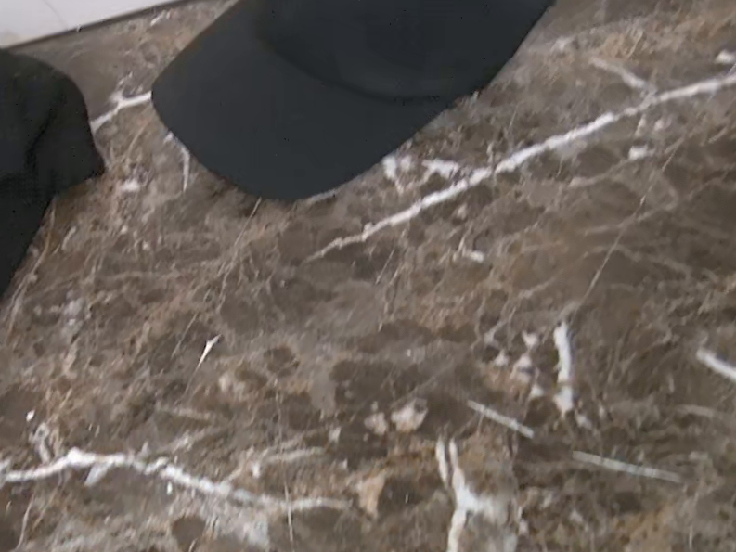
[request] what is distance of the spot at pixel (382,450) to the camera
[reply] 27.4 cm.
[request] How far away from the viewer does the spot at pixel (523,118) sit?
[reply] 34.7 cm.
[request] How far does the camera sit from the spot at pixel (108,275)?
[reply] 35.2 cm.
